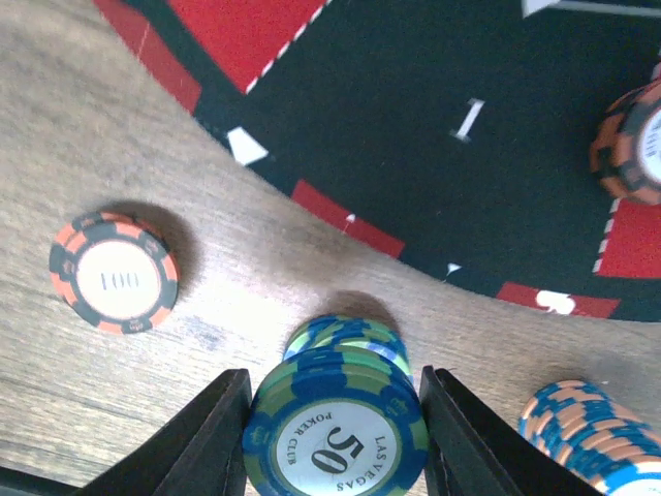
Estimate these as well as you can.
- depth from camera for the surface at column 586, row 413
A rough figure will do.
- 15cm
- Give the depth of the surface at column 390, row 47 relative to the camera. A rough figure will do.
- 13cm
- Any idea how far the surface at column 287, row 126 is from the surface at column 104, row 62? A rough figure will do.
- 6cm
